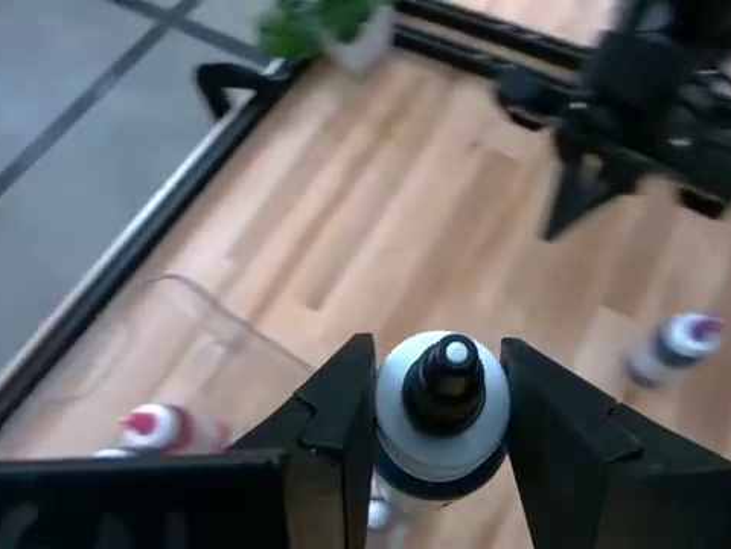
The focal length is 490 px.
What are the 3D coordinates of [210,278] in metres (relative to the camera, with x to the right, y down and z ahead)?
(-0.149, 0.004, 0.495)

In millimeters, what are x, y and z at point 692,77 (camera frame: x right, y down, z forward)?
(205, -124, 292)

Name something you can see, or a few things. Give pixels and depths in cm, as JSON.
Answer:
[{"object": "food coloring bottle", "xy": [442, 400], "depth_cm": 8.5}]

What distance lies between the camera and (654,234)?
0.454 m

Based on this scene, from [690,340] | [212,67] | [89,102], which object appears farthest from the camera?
[89,102]

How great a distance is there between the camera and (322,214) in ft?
1.674

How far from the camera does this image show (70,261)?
1556 millimetres

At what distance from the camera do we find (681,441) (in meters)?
0.061

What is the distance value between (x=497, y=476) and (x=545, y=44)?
46.8 centimetres

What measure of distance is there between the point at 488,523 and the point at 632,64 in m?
0.338

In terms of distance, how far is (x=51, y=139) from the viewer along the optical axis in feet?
5.870

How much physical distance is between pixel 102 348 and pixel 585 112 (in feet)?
1.502

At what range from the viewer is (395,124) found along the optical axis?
0.547m

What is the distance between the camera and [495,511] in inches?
14.76

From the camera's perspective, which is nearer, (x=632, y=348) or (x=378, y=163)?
(x=632, y=348)

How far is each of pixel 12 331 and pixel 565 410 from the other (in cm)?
174.6

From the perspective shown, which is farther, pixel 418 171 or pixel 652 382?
pixel 418 171

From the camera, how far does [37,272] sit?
155.5cm
